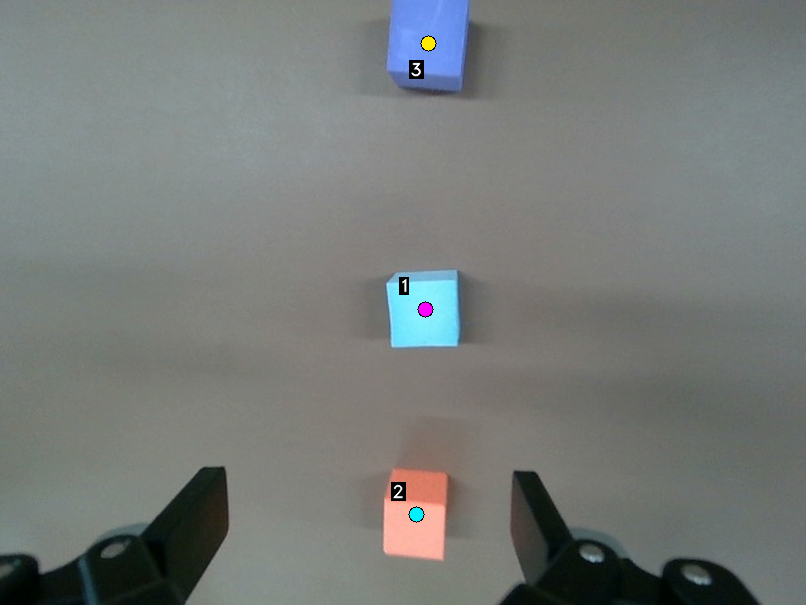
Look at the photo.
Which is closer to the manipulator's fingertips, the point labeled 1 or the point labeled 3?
point labeled 1
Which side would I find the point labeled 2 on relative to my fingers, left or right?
right
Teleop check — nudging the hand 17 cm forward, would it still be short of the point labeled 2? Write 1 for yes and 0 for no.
1
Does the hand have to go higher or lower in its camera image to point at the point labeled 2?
down
